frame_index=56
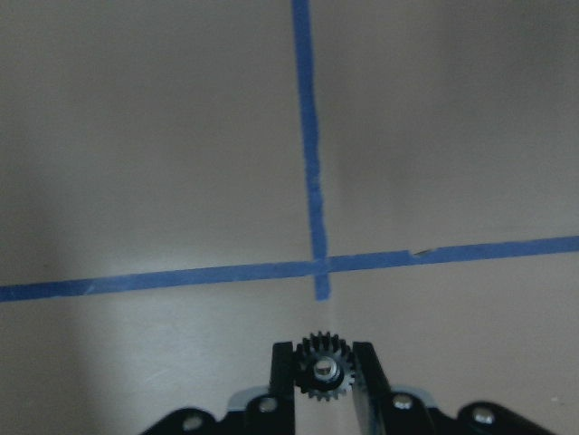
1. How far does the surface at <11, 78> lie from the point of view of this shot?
about 0.232 m
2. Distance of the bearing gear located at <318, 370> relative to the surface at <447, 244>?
about 0.147 m
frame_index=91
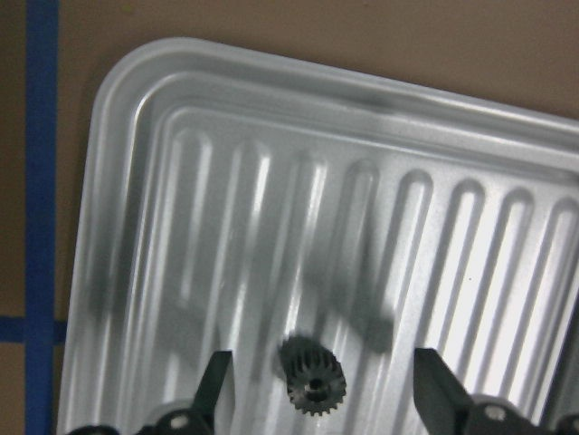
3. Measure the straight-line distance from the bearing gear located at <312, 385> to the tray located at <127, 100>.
about 0.116 m
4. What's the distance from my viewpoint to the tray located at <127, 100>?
about 0.136 m
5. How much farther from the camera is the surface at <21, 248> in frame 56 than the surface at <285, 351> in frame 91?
0.092 m
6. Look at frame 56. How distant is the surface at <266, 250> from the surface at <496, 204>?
about 0.141 m
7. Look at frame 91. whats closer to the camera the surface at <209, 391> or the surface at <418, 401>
the surface at <209, 391>
